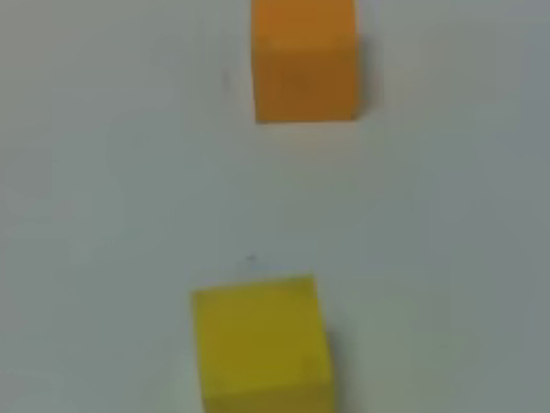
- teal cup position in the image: teal cup not visible
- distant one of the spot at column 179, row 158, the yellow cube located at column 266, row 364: the spot at column 179, row 158
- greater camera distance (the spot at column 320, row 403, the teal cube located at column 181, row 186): not in view
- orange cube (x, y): column 301, row 48
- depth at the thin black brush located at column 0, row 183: not visible
